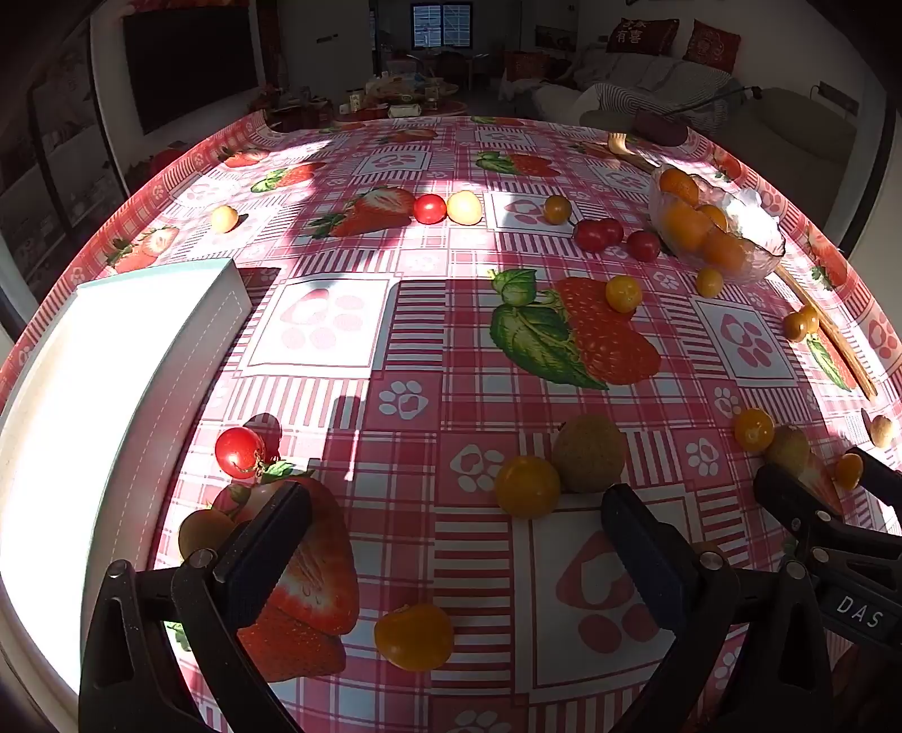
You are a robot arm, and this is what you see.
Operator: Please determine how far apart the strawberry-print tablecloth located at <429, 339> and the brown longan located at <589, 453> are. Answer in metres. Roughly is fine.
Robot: about 0.09 metres
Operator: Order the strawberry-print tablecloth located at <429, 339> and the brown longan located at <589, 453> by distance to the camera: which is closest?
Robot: the brown longan
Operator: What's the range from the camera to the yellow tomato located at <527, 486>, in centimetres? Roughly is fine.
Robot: about 10 centimetres
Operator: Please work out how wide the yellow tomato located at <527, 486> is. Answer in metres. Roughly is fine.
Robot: about 0.02 metres
